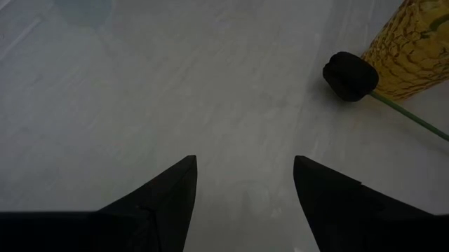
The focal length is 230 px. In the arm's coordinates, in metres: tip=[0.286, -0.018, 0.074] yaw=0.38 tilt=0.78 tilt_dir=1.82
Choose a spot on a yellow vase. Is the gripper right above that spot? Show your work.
Yellow vase: at (407, 52)
Where the gripper would land: (227, 192)
Error right in the picture ≈ 0.128 m
Error up in the picture ≈ 0.092 m
Picture right, in the arm's axes = (cos(yaw), sin(yaw)) = (cos(0.38), sin(0.38)) = (0.929, 0.371)
Picture up, in the arm's axes = (-sin(yaw), cos(yaw)) = (-0.371, 0.929)
Move = error right · picture right + error up · picture up = 0.128 · (0.929, 0.371) + 0.092 · (-0.371, 0.929) = (0.085, 0.133) m
Goal = tip + move = (0.286, -0.018) + (0.085, 0.133) = (0.371, 0.115) m
Distance to move = √(0.085² + 0.133²) = 0.158 m
Lined up (within 0.02 m)? 0.158 ≥ 0.02, so no
